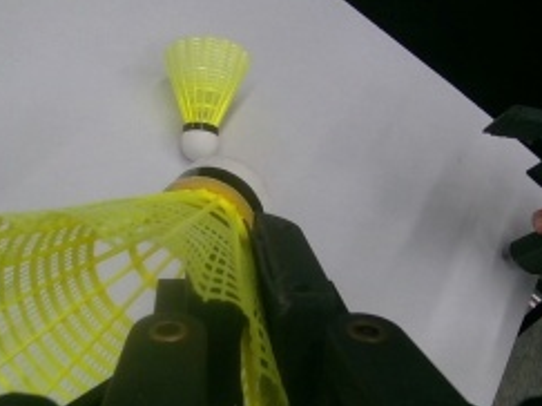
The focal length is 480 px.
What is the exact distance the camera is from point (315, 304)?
0.08 meters

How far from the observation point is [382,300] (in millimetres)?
365

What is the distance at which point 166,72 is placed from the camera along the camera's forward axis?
379mm

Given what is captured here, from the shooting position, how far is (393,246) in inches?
15.49

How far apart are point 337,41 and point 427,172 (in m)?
0.15

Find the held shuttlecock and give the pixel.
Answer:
(108, 293)

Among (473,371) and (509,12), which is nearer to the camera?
(473,371)

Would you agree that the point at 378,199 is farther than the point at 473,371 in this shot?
Yes

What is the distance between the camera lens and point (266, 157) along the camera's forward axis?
15.02 inches

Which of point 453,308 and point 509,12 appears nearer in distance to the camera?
point 453,308

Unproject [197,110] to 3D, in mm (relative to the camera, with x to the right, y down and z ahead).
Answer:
(-52, -65, 337)

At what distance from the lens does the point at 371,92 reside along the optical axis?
470 mm

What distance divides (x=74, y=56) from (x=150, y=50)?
6.2cm

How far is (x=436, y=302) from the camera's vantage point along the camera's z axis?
38.5 centimetres

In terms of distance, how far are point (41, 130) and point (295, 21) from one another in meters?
0.27

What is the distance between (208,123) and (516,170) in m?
0.32

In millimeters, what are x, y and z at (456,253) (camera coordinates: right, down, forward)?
(147, 41, 419)

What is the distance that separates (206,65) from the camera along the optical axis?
33.6 cm
